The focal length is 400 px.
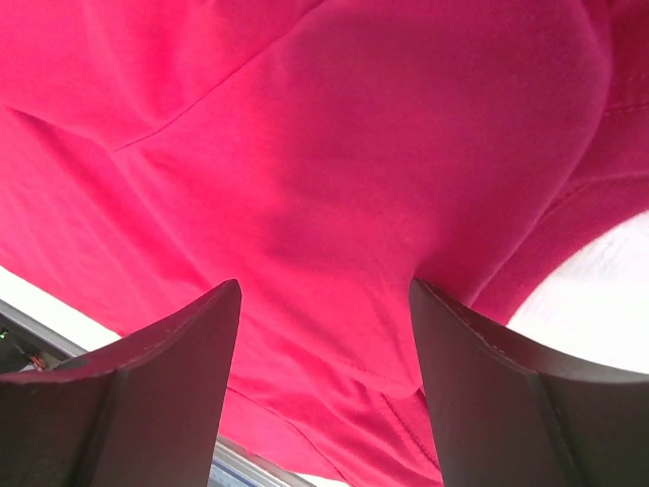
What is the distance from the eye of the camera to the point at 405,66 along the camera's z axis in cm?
11.2

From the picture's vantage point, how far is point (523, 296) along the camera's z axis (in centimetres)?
14.1

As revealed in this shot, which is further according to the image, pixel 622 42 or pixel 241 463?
pixel 241 463

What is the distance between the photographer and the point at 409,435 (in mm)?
212

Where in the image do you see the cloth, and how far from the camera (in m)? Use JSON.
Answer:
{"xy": [355, 183], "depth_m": 0.141}

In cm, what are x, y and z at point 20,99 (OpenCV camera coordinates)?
(-16.0, -7.8, 20.5)

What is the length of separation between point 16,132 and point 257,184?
186mm

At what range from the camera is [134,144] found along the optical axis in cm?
17.7

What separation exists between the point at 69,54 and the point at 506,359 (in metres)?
0.212

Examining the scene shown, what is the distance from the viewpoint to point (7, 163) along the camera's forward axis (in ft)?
0.881

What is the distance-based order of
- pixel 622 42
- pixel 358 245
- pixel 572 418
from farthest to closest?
1. pixel 358 245
2. pixel 622 42
3. pixel 572 418

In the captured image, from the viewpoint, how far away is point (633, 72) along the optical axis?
93mm

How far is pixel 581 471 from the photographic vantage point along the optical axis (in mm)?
56

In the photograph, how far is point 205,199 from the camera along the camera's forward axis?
7.05 inches

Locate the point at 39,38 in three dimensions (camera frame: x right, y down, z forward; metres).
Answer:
(-0.132, -0.097, 0.180)

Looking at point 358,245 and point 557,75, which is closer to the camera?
point 557,75

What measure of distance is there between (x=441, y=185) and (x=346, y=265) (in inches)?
2.15

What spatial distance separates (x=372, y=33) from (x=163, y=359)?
10.0 cm
